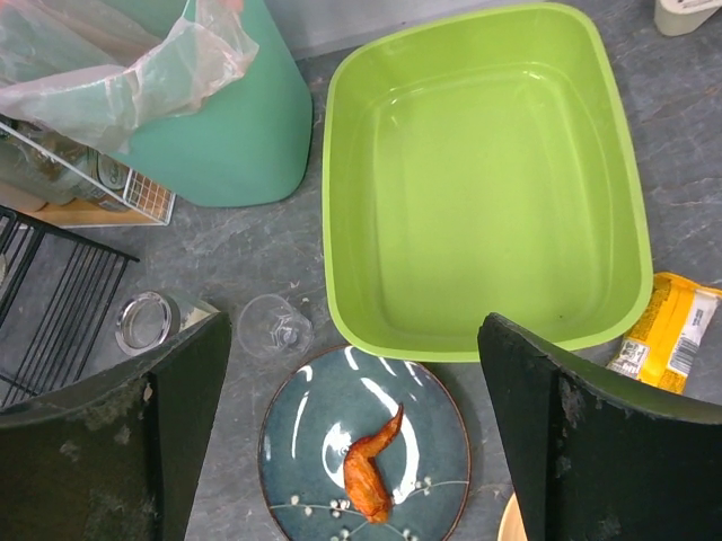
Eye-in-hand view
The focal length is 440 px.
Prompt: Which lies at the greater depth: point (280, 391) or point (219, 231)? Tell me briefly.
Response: That's point (219, 231).

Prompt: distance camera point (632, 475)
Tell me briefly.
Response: It's 68 millimeters away.

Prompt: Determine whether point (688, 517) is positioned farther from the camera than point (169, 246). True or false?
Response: false

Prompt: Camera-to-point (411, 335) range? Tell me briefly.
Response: It's roughly 462 millimeters from the lens.

